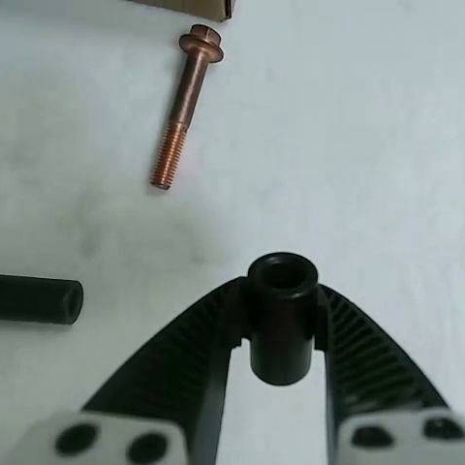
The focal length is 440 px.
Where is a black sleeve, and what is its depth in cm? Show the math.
Position in the image: (29, 299)
Edge pixels: (28, 322), (31, 277)
Size in pixels = sqrt((31 - 28)**2 + (322 - 277)**2) = 45 px
Real size ~ 1.8 cm
Distance from the camera = focal length * real size / size in pixels = 440 * 1.8 / 45 = 17.6 cm
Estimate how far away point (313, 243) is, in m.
0.204
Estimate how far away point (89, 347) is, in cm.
18.7
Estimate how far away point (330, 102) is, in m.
0.217
